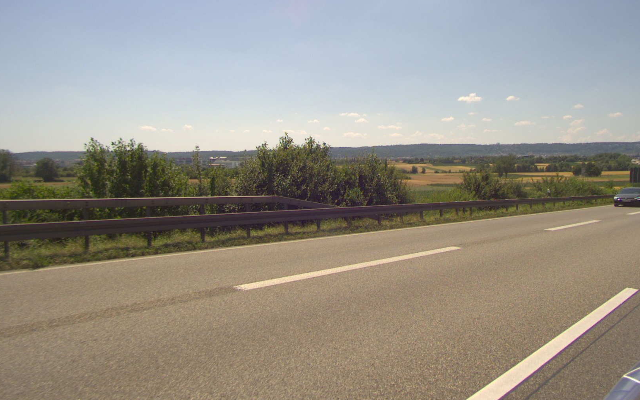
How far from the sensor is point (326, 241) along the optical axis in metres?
10.3

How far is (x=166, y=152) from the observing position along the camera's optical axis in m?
13.4

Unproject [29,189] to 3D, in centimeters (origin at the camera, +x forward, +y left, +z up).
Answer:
(1062, 786, 29)

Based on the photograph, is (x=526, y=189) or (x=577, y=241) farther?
(x=526, y=189)

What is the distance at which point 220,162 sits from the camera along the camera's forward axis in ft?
54.4

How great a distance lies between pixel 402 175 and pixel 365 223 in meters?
7.83

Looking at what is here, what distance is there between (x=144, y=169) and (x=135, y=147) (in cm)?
104

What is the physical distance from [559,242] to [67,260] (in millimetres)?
11641

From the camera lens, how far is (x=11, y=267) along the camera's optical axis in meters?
7.05

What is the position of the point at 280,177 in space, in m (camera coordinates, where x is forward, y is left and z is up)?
(14.81, 1.47, 0.83)

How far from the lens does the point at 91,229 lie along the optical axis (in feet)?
26.9

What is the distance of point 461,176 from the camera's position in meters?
29.0

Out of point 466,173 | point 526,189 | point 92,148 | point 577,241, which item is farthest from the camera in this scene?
point 526,189

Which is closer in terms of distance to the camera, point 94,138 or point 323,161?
point 94,138

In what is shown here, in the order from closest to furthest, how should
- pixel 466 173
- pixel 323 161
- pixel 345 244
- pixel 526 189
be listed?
pixel 345 244
pixel 323 161
pixel 466 173
pixel 526 189

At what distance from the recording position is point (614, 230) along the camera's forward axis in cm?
1283

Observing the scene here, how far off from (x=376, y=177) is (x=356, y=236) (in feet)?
24.7

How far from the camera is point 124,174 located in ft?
40.4

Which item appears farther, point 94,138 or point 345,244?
point 94,138

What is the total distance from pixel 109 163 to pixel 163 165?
64.1 inches

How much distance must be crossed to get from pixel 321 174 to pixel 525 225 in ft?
26.8

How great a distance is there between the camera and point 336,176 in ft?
60.2

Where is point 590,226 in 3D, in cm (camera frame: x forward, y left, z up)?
(1437, -991, -92)
